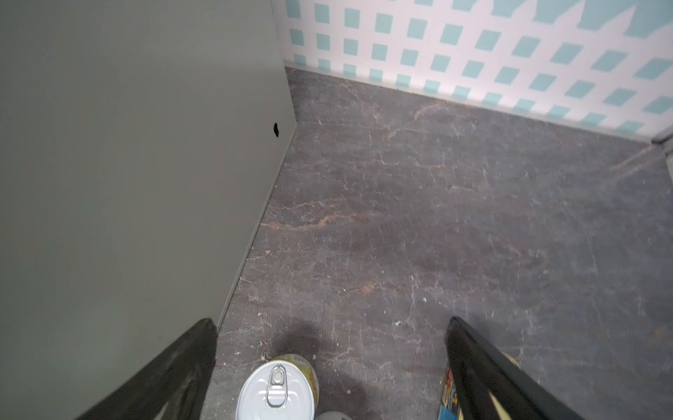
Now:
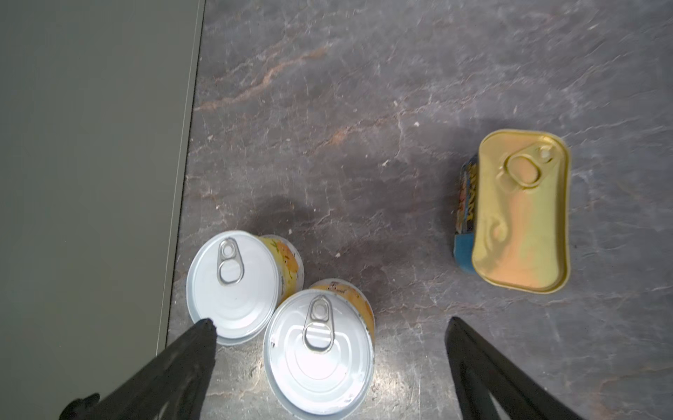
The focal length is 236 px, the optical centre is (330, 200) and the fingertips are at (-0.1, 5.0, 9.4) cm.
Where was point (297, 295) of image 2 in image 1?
out of view
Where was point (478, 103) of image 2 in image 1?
[469, 299]
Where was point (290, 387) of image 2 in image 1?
out of view
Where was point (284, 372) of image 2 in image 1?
out of view
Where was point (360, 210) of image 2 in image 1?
[373, 357]
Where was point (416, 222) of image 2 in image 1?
[413, 382]
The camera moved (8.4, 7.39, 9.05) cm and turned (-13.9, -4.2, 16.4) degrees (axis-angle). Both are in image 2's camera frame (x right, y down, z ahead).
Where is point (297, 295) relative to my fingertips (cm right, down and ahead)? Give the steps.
In image 1: out of view, so can't triangulate
Depth ≈ 16.3 cm
Right of the camera ≈ -2.3 cm
Down from the camera ≈ 6.2 cm
Offset = (right, down, depth) - fingertips = (-2.3, 6.2, 16.3) - (-0.1, 5.0, 9.4) = (-2.2, 1.2, 6.9) cm
If I closed now, would that point be between the fingertips? no
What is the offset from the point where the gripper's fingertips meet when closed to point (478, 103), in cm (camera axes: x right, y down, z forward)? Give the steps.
In image 1: (469, 299)
Lens distortion: small, but non-square pixels can throw off triangulation
Depth ≈ 22.2 cm
Right of the camera ≈ 14.0 cm
Down from the camera ≈ -8.5 cm
Offset = (right, down, depth) - fingertips = (14.0, -8.5, 22.2) - (-0.1, 5.0, 9.4) = (14.1, -13.5, 12.8) cm
If I closed now, would that point be between the fingertips? no
